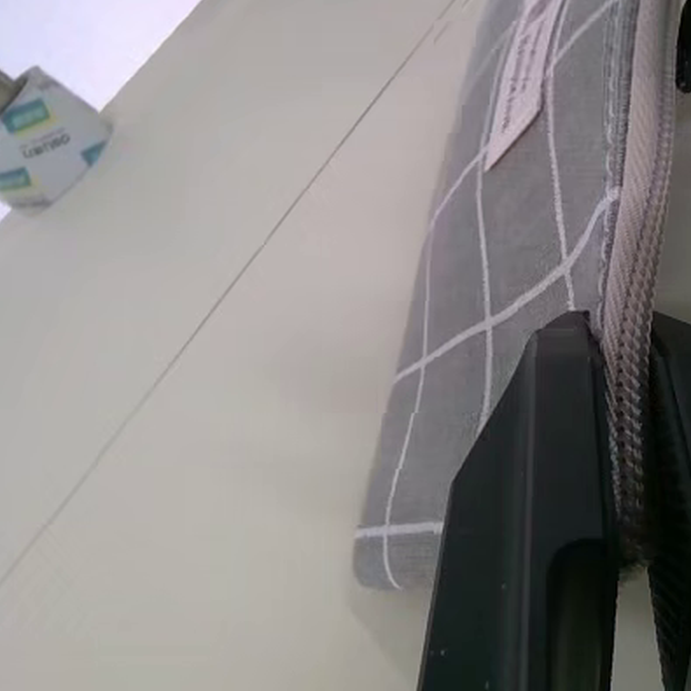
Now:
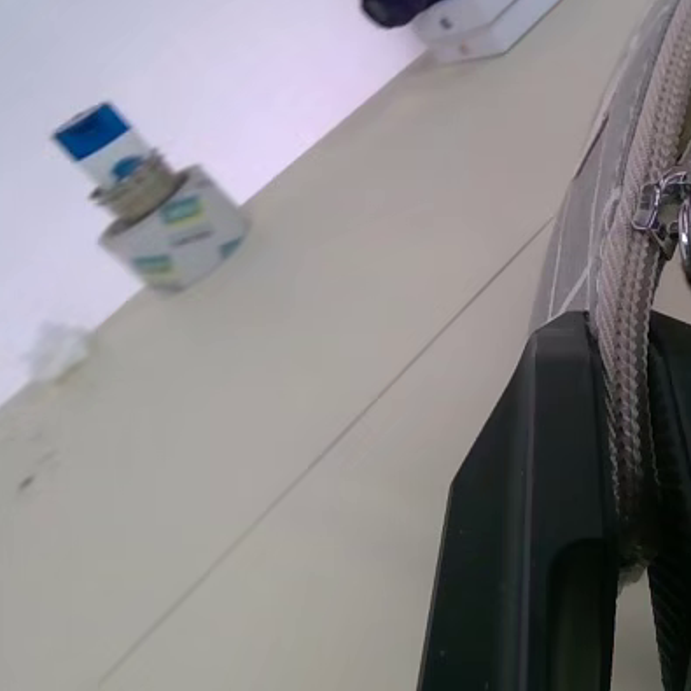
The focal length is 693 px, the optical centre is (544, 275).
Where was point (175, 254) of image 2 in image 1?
[32, 166]
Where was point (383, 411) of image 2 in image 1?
[261, 276]
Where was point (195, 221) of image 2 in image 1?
[46, 127]
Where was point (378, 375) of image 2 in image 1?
[253, 243]
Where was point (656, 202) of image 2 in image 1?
moved
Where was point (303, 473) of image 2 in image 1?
[189, 349]
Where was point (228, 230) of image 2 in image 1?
[88, 134]
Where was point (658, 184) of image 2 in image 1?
moved
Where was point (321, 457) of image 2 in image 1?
[205, 331]
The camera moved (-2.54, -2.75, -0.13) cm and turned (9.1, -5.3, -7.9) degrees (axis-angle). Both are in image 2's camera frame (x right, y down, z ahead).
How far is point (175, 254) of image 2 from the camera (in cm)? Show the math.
Same point in image 1: (32, 166)
Lens distortion: too large to triangulate
Depth by eye ≈ 52.4 cm
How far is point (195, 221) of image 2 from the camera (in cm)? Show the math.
Same point in image 1: (46, 127)
Lens distortion: too large to triangulate
Depth by eye ≈ 52.8 cm
